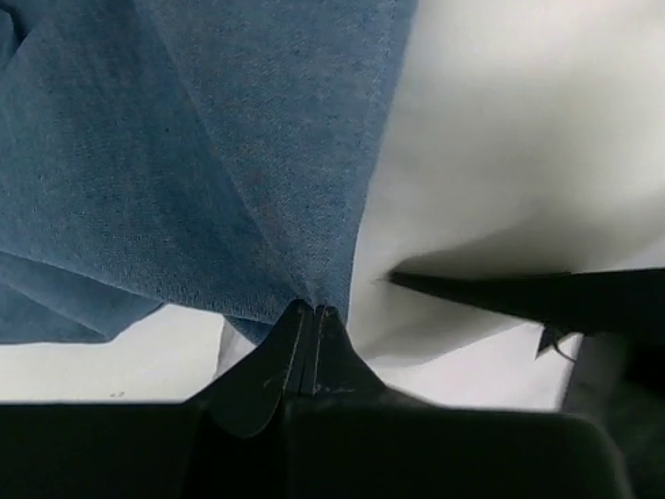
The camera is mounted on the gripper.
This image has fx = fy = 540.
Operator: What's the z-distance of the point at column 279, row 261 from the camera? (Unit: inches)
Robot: 6 inches or so.
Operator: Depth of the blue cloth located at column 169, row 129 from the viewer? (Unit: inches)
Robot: Maybe 9 inches.
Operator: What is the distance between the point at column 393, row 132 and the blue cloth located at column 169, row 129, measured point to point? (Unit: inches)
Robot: About 4 inches.
